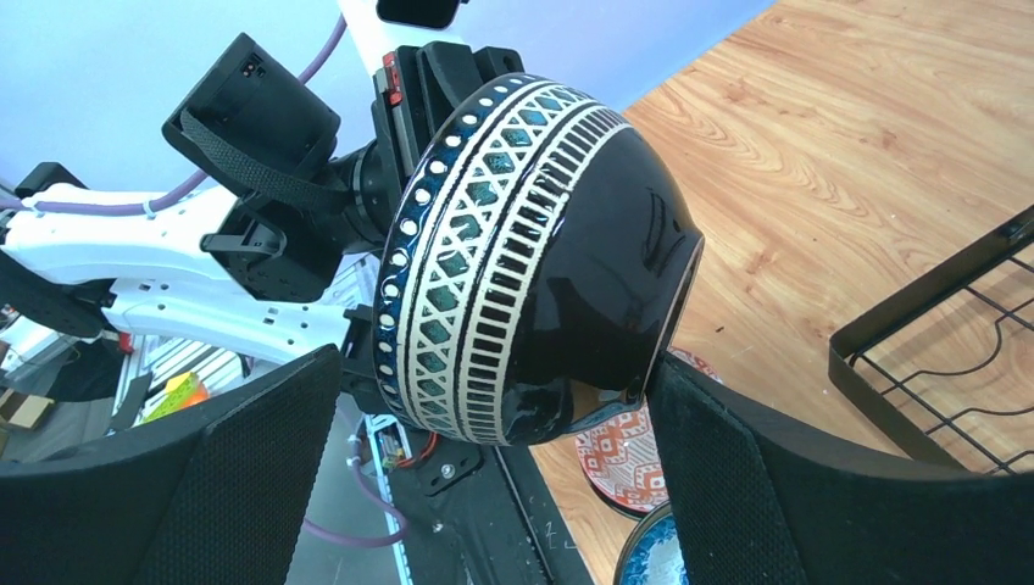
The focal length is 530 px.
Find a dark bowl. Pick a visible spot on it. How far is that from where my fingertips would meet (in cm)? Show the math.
Where the fingertips would meet: pixel (491, 358), depth ≈ 14.9 cm
Dark bowl: pixel (544, 249), depth ≈ 11.3 cm
Forward = object depth - fingertip depth = 11.3 - 14.9 = -3.6 cm
Right of the fingertips ≈ 1.3 cm
Down from the fingertips ≈ -2.8 cm
Straight-line distance = √(forward² + right² + down²) = √((-3.6)² + 1.3² + (-2.8)²) = 4.7 cm
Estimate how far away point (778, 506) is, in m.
0.075
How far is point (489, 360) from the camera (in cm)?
11.6
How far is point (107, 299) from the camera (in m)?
0.425
